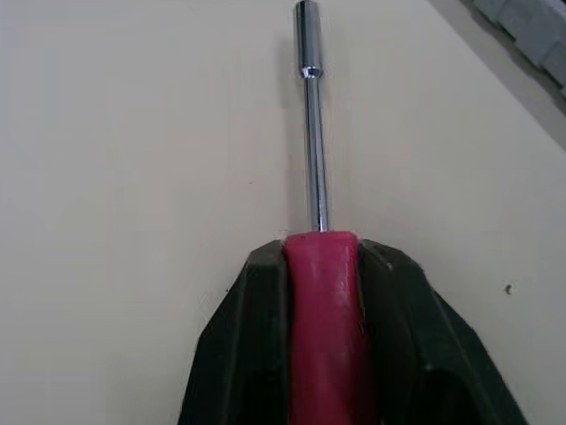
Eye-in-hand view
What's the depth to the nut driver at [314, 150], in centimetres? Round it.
10 cm

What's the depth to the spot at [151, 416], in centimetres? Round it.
8 cm

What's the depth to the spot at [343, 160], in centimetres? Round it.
11 cm

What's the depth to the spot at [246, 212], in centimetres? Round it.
10 cm

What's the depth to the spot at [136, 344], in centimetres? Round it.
9 cm

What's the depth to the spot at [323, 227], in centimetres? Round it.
10 cm

